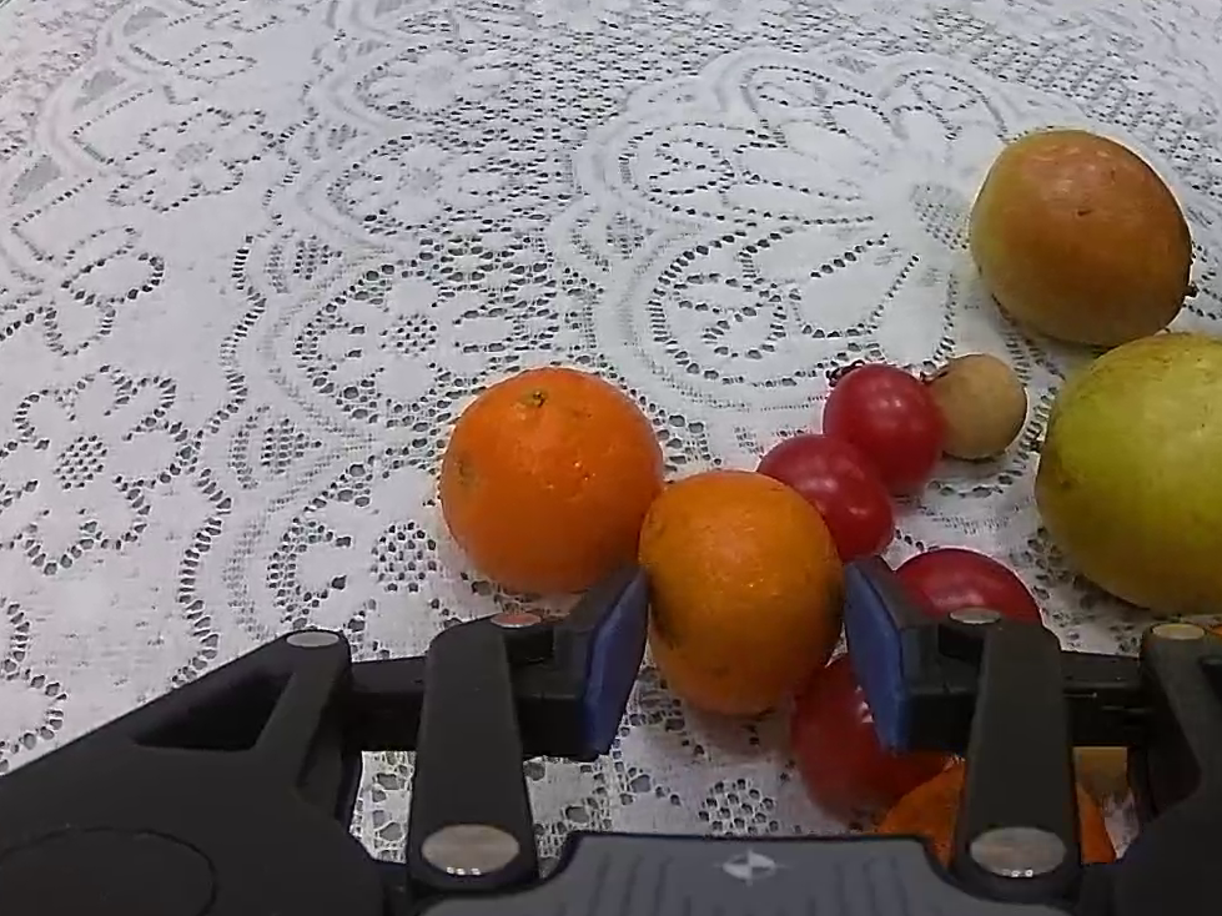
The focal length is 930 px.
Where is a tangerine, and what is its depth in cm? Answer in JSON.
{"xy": [739, 587], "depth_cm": 14.7}
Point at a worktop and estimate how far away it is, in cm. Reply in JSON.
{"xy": [242, 175], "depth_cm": 28.3}
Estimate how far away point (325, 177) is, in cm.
28.7
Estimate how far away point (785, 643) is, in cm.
14.8
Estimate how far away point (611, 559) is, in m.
0.173
